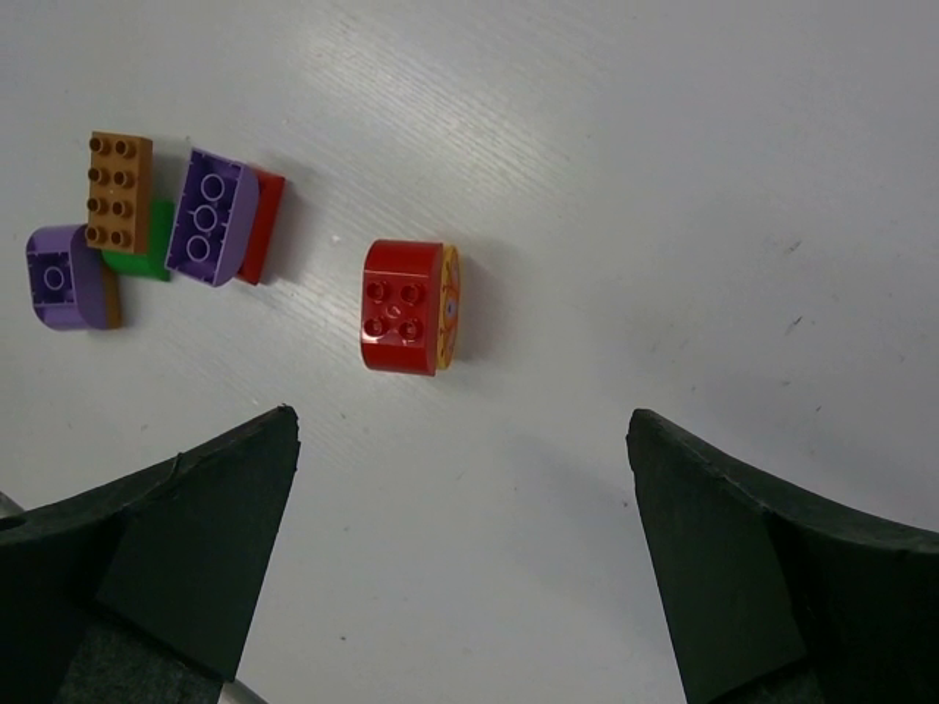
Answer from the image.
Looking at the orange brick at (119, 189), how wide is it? 0.033 meters
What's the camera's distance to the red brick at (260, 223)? 0.308 meters
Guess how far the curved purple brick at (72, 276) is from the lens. 0.321 meters
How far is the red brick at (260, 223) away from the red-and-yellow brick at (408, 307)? 0.113 meters
